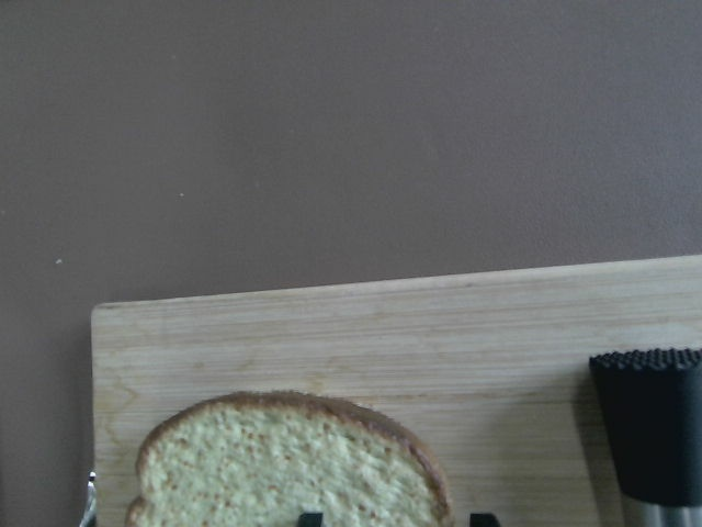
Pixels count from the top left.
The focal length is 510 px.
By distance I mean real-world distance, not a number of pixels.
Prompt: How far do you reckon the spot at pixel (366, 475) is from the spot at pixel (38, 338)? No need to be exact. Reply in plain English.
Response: Taking depth into account, the spot at pixel (366, 475) and the spot at pixel (38, 338) are 0.16 m apart.

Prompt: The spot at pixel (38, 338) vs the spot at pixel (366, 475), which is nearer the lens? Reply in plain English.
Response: Between the spot at pixel (38, 338) and the spot at pixel (366, 475), the lens is nearest to the spot at pixel (366, 475).

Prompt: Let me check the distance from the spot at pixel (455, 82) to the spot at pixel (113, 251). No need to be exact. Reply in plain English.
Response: The vector from the spot at pixel (455, 82) to the spot at pixel (113, 251) has a length of 0.16 m.

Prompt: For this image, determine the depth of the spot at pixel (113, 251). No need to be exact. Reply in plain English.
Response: From the viewpoint of this photo, the spot at pixel (113, 251) is 0.22 m away.

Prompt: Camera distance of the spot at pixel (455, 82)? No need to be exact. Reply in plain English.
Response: Judging by eye, the spot at pixel (455, 82) is 0.19 m from the camera.

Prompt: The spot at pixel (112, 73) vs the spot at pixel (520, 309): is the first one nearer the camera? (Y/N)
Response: N

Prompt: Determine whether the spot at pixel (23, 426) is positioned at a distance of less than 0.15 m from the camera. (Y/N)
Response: N

